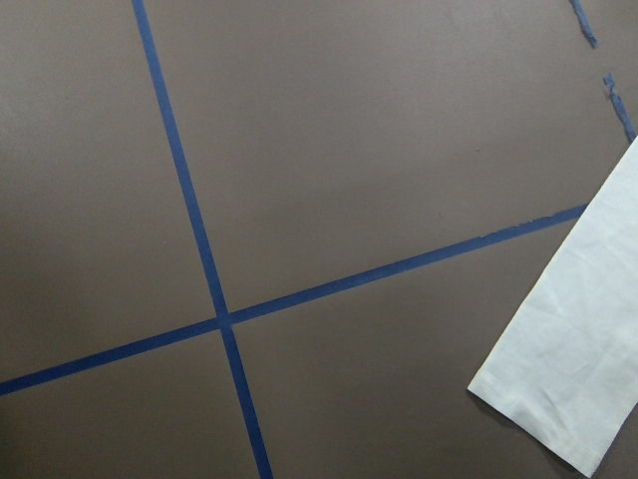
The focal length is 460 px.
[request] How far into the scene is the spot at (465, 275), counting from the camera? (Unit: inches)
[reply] roughly 15.7 in
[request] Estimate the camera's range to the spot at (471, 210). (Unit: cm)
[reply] roughly 40.8 cm
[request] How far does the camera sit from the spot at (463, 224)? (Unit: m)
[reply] roughly 0.405 m
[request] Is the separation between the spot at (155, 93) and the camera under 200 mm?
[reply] no
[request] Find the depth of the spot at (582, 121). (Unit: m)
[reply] roughly 0.425 m
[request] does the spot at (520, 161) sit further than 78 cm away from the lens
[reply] no
